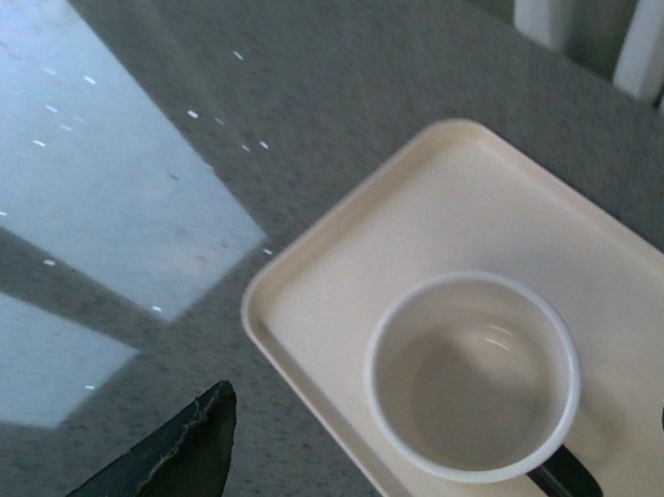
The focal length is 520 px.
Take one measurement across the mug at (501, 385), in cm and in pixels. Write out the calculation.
True size ~ 10.6 cm
Edges: (367, 346), (576, 407)
Size in pixels = sqrt((576 - 367)**2 + (407 - 346)**2) = 218 px
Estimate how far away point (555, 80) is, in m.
0.465
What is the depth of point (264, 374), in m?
0.364
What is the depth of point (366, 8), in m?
0.546
